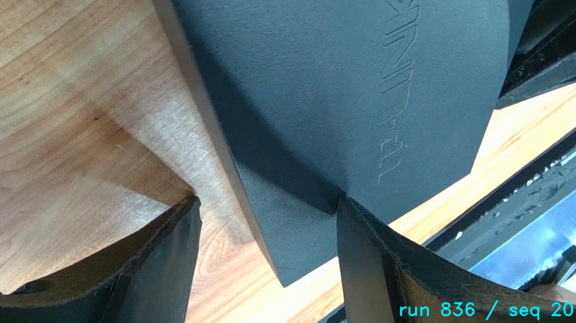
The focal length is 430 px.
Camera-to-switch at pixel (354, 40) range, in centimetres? 9.9 cm
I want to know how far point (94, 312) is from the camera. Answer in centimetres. 6.2 cm
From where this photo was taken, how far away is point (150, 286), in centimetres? 9.0 cm
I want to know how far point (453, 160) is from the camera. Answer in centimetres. 17.3 cm
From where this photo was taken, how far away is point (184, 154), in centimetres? 13.1 cm
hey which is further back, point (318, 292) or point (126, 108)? point (318, 292)
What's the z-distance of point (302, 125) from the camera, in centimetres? 11.2 cm
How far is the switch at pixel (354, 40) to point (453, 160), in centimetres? 9.3 cm
